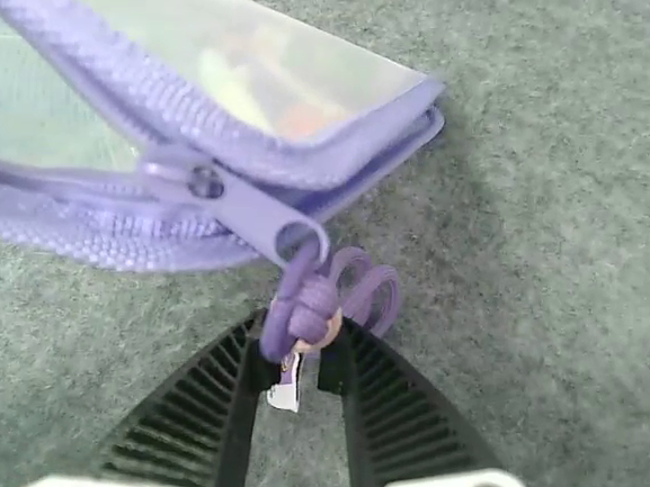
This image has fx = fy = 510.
What distance is point 457,33 from the camera at? (Unit: mm)
=> I'd estimate 271mm.
Relative to point 69,223, how far back does point 49,270 sit? (Unit: mm)
=> Approximately 148mm.
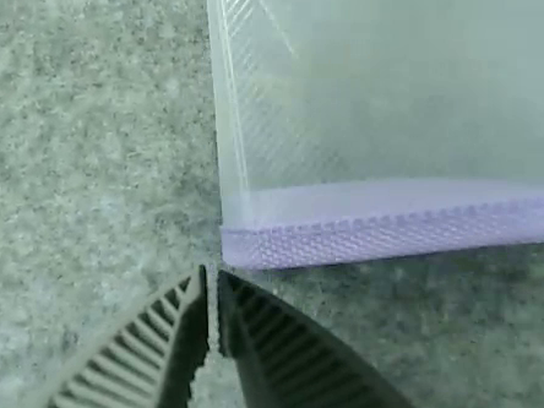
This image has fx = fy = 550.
What distance is point 401,265 from the camera at? (Unit: mm)
=> I'd estimate 157mm.
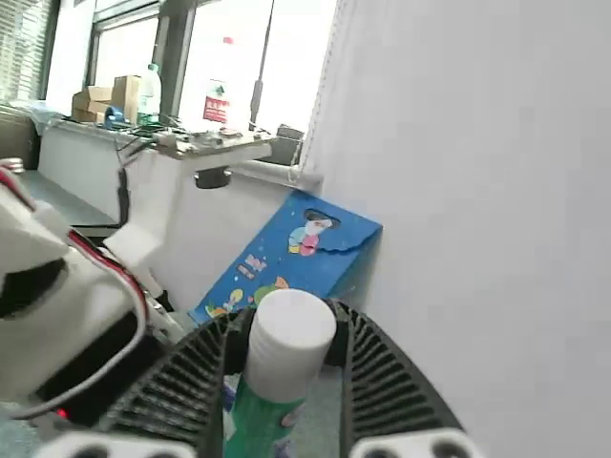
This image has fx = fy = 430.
What distance is point 203,397 from the camera at? (Unit: mm)
=> I'd estimate 86mm.
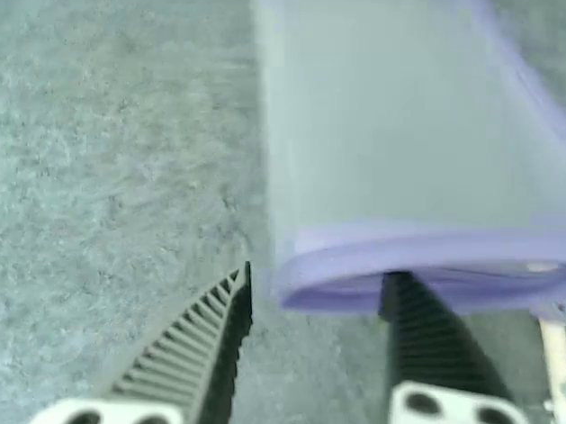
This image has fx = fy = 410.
What distance is point 93,47 from the camera at? (Unit: mm)
=> I'd estimate 251mm.
